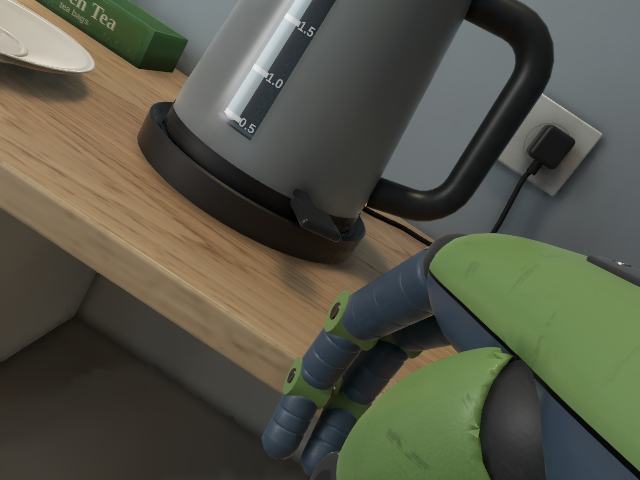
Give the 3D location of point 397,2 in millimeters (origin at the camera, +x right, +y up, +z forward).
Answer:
(44, 134, 293)

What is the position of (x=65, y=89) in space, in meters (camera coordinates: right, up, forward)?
(-0.176, 0.104, 0.361)

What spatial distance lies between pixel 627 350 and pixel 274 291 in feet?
0.738

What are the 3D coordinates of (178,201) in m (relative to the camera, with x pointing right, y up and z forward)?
(-0.084, 0.023, 0.309)

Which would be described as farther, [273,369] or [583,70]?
[583,70]

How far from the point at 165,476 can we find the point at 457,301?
0.589m

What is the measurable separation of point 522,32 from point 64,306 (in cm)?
61.3

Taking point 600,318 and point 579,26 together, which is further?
point 579,26

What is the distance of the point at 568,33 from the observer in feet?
1.831

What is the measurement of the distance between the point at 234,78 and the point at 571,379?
0.928 feet

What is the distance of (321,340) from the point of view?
0.593ft

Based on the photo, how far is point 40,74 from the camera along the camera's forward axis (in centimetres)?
35.8

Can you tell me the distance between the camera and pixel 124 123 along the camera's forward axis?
37.0cm

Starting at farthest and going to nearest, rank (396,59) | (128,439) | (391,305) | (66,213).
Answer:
1. (128,439)
2. (396,59)
3. (66,213)
4. (391,305)

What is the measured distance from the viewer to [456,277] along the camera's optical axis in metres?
0.106

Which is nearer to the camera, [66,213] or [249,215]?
[66,213]

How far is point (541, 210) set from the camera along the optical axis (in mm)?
609

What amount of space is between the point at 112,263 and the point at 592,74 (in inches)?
21.34

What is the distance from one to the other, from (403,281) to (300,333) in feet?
0.414

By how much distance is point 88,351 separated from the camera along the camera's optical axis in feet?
2.251

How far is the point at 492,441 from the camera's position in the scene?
0.075 meters

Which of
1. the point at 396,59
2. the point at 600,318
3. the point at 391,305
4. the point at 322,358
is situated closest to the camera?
the point at 600,318

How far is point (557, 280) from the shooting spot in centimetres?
8.4
